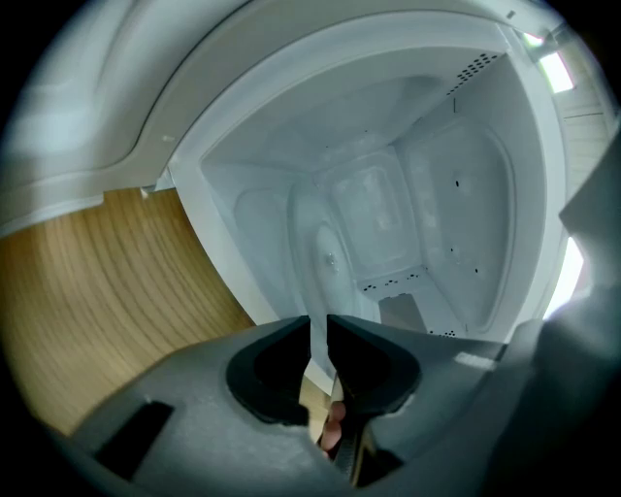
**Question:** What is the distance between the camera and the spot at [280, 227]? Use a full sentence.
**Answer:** The camera is separated from the spot at [280, 227] by 12.5 cm.

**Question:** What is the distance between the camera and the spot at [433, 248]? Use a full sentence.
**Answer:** The camera is separated from the spot at [433, 248] by 23.9 cm.

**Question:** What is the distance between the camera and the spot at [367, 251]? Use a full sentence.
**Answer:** The camera is separated from the spot at [367, 251] by 33.1 cm.

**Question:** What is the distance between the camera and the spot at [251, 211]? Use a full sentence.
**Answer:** The camera is separated from the spot at [251, 211] by 9.3 cm.

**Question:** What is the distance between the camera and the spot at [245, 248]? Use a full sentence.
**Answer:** The camera is separated from the spot at [245, 248] by 7.8 cm.

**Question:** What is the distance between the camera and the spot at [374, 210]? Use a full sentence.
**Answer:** The camera is separated from the spot at [374, 210] by 29.4 cm.

